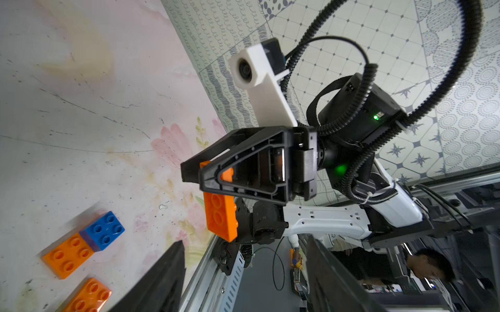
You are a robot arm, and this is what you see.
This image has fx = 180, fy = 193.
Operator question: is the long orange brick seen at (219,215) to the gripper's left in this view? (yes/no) Yes.
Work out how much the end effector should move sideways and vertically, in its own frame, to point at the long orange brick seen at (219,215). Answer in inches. Left by 0.9 inches and down by 1.3 inches.
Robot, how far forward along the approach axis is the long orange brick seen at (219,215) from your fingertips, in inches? 2.2 inches.
